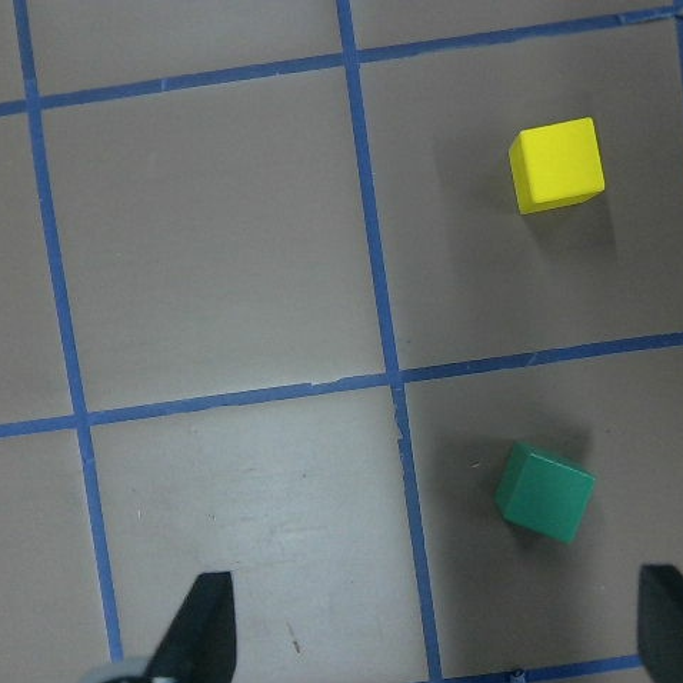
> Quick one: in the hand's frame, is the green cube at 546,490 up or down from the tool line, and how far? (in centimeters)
Go 7.2 centimetres down.
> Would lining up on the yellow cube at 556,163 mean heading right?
Yes
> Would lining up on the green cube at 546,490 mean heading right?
Yes
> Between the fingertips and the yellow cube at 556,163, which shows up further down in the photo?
In the photo, the fingertips appear further down.
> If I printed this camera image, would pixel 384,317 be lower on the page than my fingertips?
No.
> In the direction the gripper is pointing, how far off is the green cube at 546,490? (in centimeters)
Still 27.9 centimetres.
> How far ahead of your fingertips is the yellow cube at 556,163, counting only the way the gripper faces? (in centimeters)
About 29.7 centimetres.
